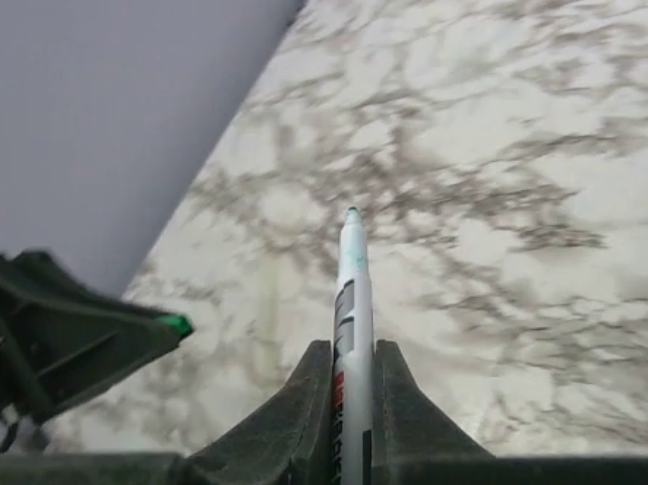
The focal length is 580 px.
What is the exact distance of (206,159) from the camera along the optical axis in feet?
2.814

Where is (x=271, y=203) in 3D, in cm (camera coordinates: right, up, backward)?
(-5.8, 4.3, -66.7)

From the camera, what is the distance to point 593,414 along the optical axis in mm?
348

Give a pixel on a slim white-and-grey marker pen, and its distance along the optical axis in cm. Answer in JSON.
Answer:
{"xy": [351, 294], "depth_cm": 15.0}

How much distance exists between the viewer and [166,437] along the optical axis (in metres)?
0.574

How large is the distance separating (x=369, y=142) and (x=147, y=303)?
13.00 inches

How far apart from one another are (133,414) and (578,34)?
587 mm

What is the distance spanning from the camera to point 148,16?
77.6 centimetres

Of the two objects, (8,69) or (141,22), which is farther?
(141,22)

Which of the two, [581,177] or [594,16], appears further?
[594,16]

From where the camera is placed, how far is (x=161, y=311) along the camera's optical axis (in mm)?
354

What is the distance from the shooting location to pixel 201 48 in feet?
2.724

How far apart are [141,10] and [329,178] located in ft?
1.166

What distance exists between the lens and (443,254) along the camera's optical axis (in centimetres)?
48.5

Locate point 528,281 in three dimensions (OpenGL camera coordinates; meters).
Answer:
(0.156, -0.029, -0.424)

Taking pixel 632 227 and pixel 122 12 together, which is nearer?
pixel 632 227

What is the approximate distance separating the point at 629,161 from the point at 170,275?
51.9 cm

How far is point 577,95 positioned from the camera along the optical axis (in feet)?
1.598
